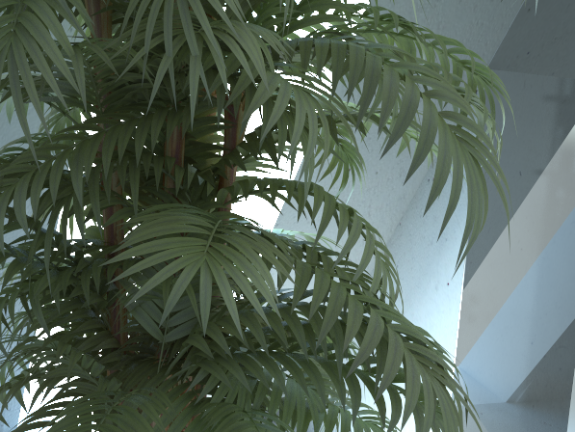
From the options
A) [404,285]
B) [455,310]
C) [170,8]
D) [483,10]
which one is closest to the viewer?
[170,8]

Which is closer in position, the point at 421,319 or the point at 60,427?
the point at 60,427

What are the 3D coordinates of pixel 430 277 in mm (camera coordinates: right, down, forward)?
(436, 189, 2649)

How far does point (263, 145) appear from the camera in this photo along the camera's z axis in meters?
1.07

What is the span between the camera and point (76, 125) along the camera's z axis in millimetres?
1049

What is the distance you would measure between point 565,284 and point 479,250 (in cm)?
34

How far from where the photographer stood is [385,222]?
279cm

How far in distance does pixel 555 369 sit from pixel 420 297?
0.60 metres

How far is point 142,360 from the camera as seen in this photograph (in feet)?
3.94

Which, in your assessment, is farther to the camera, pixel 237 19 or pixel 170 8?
pixel 237 19

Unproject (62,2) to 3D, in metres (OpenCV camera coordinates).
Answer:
(-0.22, -0.20, 0.81)

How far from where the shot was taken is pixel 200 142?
116 cm

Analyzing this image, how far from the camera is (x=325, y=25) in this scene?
2377mm

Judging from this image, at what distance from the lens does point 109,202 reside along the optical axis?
994 mm

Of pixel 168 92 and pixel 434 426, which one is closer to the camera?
pixel 434 426

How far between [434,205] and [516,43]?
21.6 inches

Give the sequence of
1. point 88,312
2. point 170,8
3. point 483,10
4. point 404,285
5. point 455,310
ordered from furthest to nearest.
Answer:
point 404,285 > point 455,310 > point 483,10 > point 88,312 > point 170,8

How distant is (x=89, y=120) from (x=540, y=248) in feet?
4.84

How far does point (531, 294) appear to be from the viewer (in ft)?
7.38

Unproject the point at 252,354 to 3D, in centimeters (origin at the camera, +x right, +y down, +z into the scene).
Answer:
(-4, 17, 102)

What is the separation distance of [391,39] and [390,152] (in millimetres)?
1288

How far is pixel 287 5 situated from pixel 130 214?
325 mm

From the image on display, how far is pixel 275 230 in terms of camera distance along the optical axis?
1.40m
